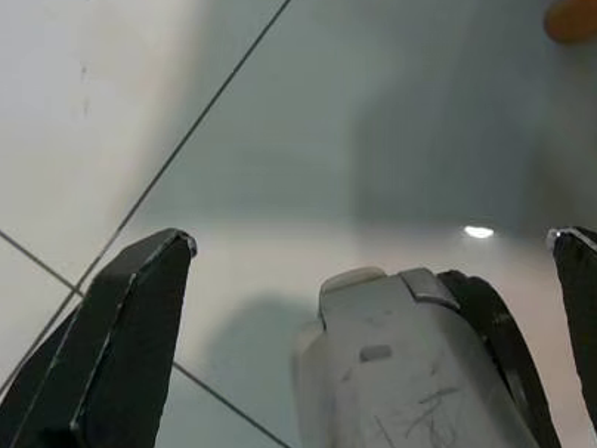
**Can you tell how far point column 158, row 268 is from the camera?
a: 3.9 inches
b: 5.6 inches**
a

**i need the depth for point column 132, row 151
a: 40.5 inches
b: 127.7 inches
c: 71.9 inches
d: 22.8 inches**
d

**Between point column 158, row 268 and point column 132, row 151, what's the distance?
a: 43.3 inches
b: 19.8 inches**
b

**Calculate the distance from point column 424, row 8 to point column 59, row 79.
a: 3.2 inches
b: 1.5 inches
c: 14.3 inches
d: 6.8 inches**
c

**please estimate depth for point column 59, row 79
a: 23.5 inches
b: 43.1 inches**
a

**Please give distance of point column 61, row 250 from point column 129, row 45.
a: 14.3 inches
b: 8.2 inches**
b

**Where along the depth axis is point column 49, row 164, counting from the camera?
a: 23.1 inches
b: 48.5 inches
c: 102.0 inches**
a

**Need depth of point column 424, row 8 from the camera.
a: 22.5 inches
b: 33.0 inches
c: 48.3 inches**
a

